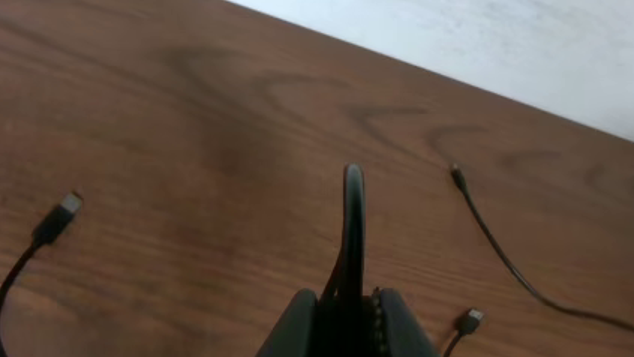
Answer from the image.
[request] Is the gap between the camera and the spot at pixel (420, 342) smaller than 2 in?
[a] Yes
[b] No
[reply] [b]
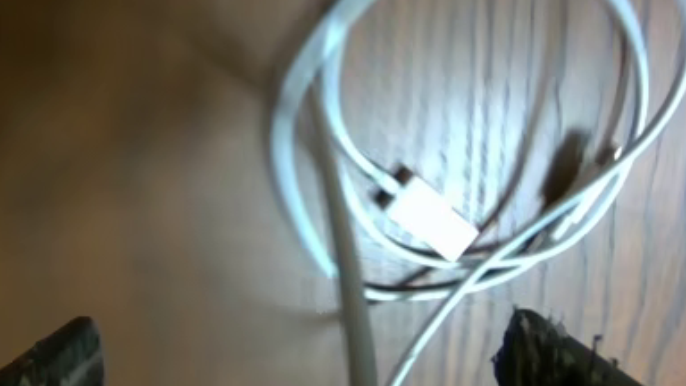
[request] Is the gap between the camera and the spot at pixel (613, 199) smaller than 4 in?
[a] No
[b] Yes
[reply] [a]
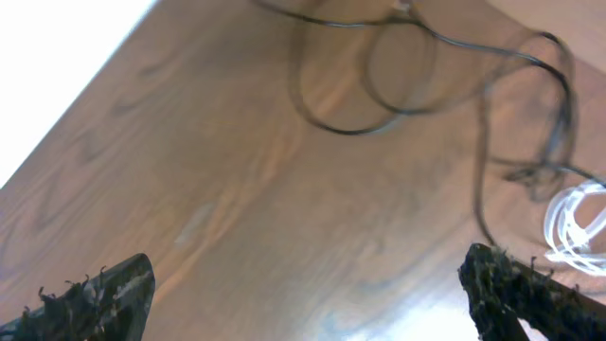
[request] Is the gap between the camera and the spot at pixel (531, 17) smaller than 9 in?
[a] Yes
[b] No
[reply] [b]
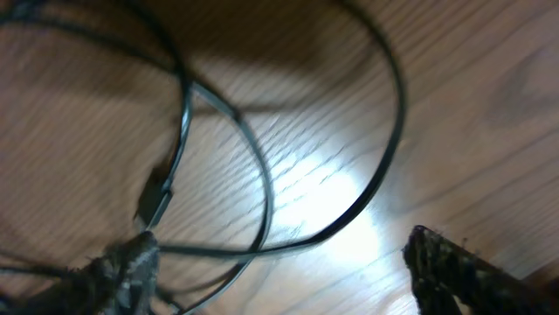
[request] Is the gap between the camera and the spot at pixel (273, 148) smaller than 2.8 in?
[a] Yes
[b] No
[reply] [b]
